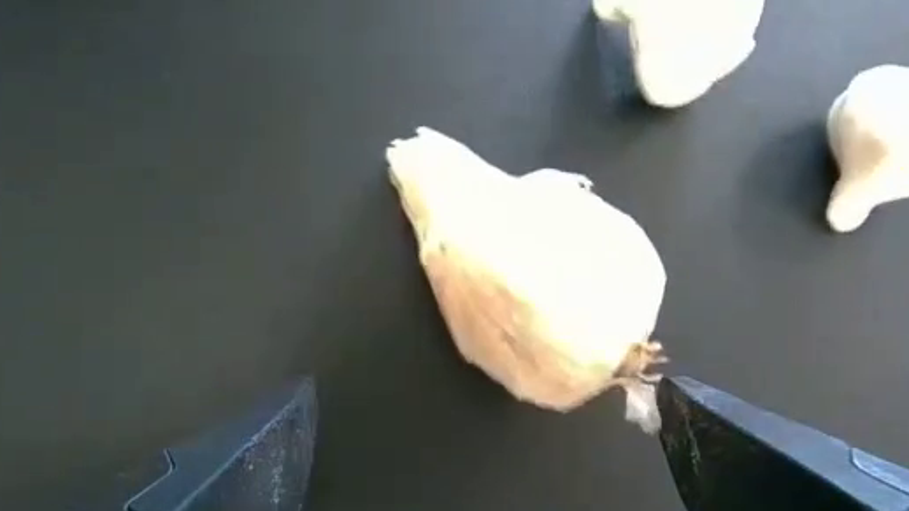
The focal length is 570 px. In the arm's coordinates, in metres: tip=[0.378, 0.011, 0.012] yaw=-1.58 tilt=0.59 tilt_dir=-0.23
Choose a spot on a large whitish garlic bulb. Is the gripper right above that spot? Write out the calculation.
Large whitish garlic bulb: at (539, 278)
Spot straight below the gripper: (503, 412)
Error right in the picture ≈ 0.001 m
Error up in the picture ≈ 0.020 m
Picture right, in the arm's axes = (cos(yaw), sin(yaw)) = (cos(-1.58), sin(-1.58)) = (-0.009, -1.000)
Picture up, in the arm's axes = (-sin(yaw), cos(yaw)) = (1.000, -0.009)
Move = error right · picture right + error up · picture up = 0.001 · (-0.009, -1.000) + 0.020 · (1.000, -0.009) = (0.020, -0.001) m
Goal = tip + move = (0.378, 0.011) + (0.020, -0.001) = (0.398, 0.010) m
Distance to move = √(0.020² + (-0.001)²) = 0.02002 m
Lined up (within 0.02 m)? 0.02002 ≥ 0.02, so no
